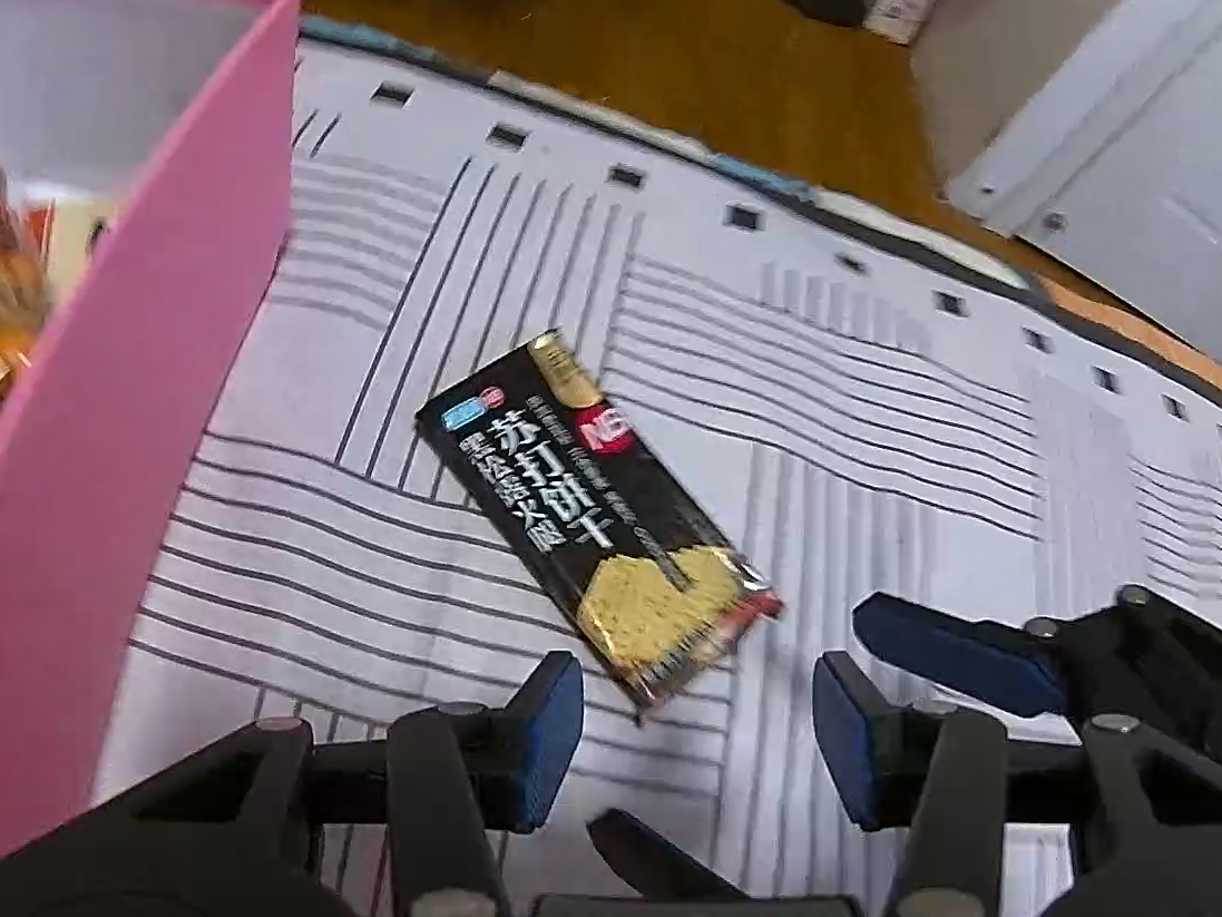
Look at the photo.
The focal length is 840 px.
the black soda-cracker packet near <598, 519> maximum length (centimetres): 11.6
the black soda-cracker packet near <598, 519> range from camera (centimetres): 24.9
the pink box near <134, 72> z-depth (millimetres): 201
